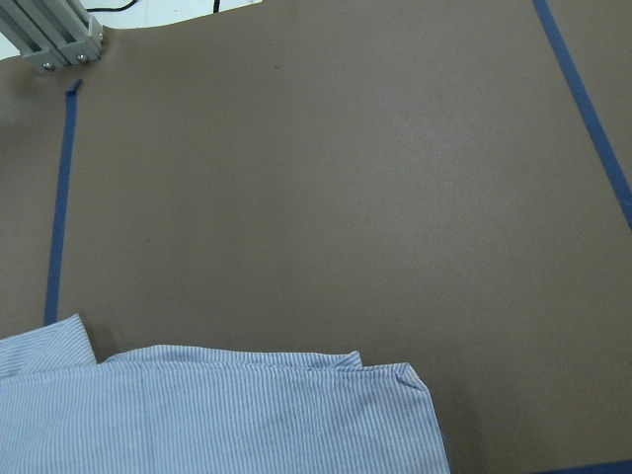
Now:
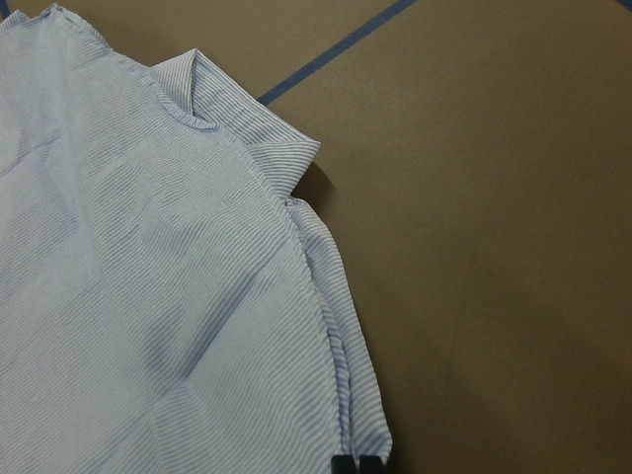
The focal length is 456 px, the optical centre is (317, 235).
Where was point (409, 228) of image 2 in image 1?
out of view
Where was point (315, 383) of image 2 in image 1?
out of view
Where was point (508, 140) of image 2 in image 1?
out of view
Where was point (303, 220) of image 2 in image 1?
out of view
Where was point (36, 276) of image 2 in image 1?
out of view
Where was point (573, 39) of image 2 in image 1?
out of view
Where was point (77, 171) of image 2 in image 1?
out of view
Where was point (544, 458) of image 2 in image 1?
out of view
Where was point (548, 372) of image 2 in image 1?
out of view
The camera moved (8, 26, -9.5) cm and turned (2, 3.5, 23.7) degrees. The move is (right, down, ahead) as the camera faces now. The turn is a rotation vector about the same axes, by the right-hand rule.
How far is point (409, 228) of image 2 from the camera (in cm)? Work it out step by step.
Match in image 1: out of view, so can't triangulate
Depth ~ 28.2 cm
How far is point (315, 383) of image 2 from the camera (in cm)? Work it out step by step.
Match in image 1: out of view, so can't triangulate
Depth ~ 21.6 cm
